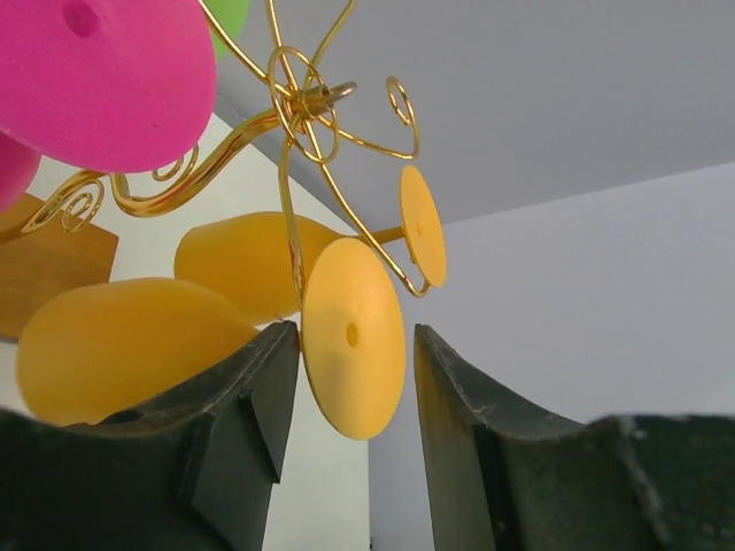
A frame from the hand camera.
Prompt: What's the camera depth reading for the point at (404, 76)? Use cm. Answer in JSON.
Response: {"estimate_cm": 63.1}

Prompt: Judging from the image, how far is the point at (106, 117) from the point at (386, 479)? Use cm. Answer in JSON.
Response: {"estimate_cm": 92.2}

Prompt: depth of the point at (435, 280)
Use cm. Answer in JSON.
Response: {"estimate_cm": 27.3}

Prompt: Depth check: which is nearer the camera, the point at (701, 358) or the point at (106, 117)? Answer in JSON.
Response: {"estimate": "point at (106, 117)"}

